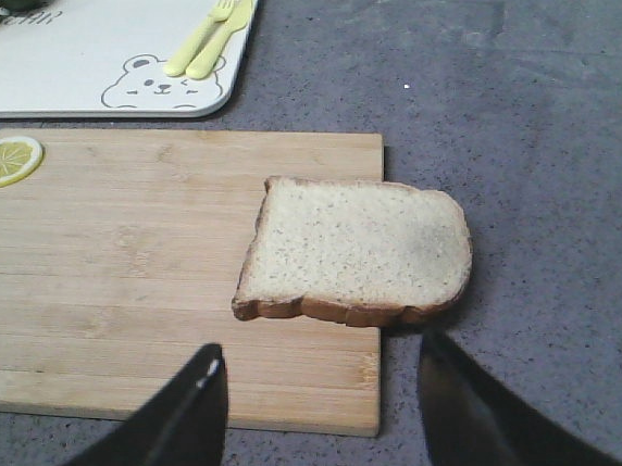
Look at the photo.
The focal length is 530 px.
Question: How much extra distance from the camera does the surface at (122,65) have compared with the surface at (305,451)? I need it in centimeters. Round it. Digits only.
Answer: 26

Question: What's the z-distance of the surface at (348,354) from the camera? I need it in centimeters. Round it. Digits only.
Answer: 31

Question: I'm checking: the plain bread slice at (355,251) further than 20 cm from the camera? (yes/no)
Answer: Yes

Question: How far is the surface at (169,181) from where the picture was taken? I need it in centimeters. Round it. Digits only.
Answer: 41

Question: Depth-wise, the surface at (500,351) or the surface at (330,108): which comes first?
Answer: surface at (500,351)

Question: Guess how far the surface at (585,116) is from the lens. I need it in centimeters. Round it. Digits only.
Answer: 46

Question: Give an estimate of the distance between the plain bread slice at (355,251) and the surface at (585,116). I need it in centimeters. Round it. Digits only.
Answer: 26

